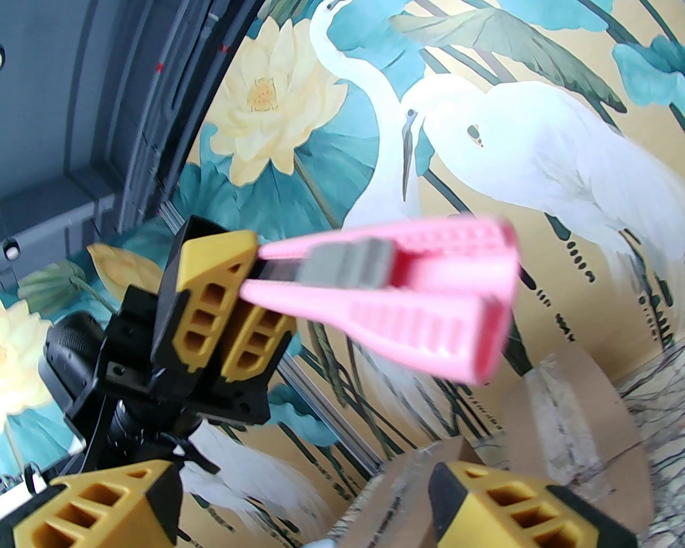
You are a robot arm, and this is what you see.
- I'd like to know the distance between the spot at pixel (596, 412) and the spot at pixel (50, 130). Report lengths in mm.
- Around 3420 mm
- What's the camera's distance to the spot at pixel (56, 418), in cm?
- Around 57.9 cm
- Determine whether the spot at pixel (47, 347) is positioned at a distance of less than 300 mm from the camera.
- Yes
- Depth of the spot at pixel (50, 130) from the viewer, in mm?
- Around 2200 mm
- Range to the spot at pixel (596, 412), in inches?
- Around 8.7 in
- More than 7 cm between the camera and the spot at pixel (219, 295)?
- Yes
